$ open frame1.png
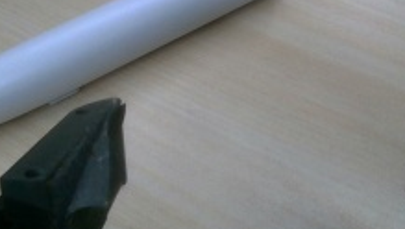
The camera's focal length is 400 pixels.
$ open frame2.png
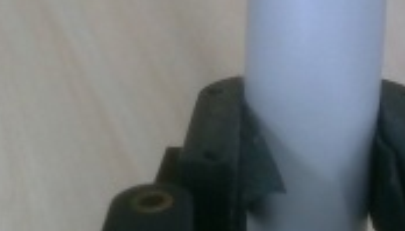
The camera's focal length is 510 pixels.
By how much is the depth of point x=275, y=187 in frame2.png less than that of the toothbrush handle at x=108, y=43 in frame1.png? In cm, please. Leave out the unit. 7.7
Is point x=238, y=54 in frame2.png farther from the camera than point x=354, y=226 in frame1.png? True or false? True.
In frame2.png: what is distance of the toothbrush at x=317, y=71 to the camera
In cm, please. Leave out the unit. 8.2
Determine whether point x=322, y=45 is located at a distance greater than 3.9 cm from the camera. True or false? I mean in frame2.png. True.
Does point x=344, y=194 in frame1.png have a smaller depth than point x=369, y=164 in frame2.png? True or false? False.
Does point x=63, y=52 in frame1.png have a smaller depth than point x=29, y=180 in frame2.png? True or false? True.
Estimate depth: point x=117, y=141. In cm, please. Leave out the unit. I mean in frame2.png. 19.8
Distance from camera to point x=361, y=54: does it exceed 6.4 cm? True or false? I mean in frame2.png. True.
